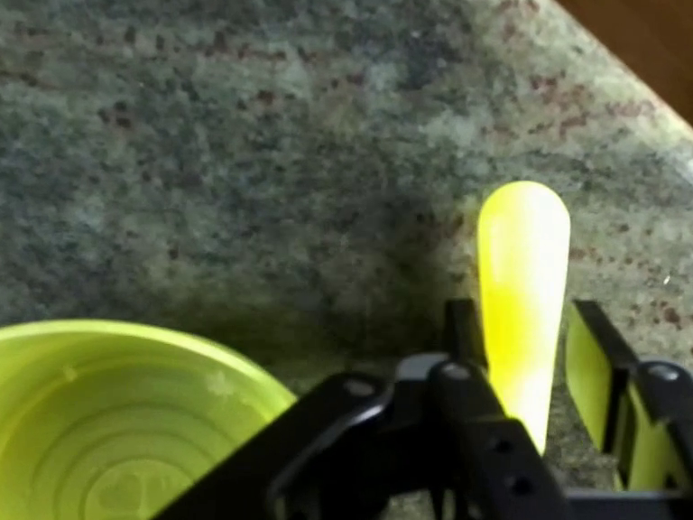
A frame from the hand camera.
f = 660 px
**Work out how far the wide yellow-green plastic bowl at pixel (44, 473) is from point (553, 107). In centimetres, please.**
About 16.4 cm apart.

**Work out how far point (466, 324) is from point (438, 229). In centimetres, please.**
About 3.7 cm apart.

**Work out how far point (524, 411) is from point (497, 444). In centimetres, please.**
About 6.8 cm apart.

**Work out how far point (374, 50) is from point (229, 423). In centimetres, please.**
About 10.5 cm apart.

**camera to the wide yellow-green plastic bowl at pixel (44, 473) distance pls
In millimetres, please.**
Maybe 175 mm.

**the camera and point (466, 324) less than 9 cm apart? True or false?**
False

